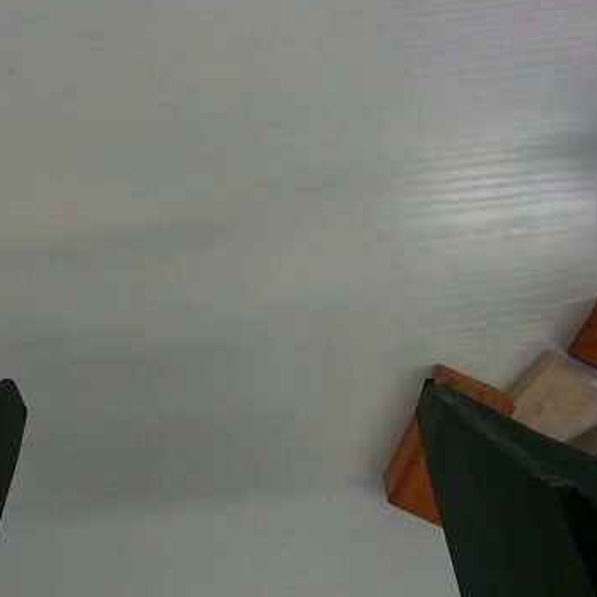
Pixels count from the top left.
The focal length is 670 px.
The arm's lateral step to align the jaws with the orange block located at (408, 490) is 7.4 cm to the right.
